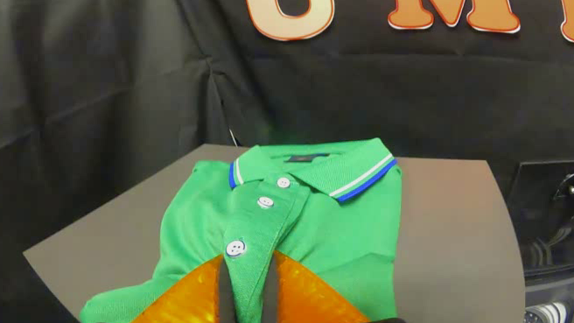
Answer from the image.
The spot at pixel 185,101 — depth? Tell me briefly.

102.0 cm.

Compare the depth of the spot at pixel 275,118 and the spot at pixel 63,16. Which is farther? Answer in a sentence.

It would be the spot at pixel 275,118.

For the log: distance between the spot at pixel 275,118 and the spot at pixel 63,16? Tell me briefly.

About 89.7 cm, straight-line.

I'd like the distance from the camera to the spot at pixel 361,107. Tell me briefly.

Roughly 89.2 cm.

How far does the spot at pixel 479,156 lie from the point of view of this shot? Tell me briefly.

Maybe 75.4 cm.

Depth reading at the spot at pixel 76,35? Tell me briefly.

Somewhere near 64.2 cm.

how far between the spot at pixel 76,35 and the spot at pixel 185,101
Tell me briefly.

~50.2 cm

